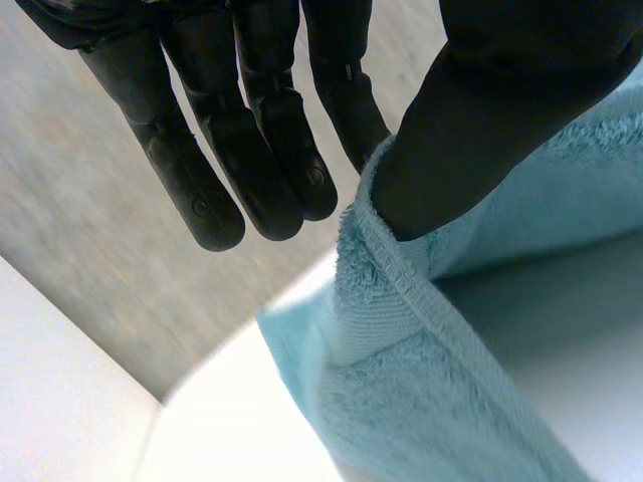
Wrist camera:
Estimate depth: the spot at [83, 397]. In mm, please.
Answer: 497 mm
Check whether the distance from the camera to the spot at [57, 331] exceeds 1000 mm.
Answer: no
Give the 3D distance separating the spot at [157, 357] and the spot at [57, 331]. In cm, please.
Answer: 15.3 cm
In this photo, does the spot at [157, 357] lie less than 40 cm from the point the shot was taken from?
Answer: no
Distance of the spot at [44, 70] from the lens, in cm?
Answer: 55.9 cm
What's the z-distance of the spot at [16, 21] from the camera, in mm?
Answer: 545 mm
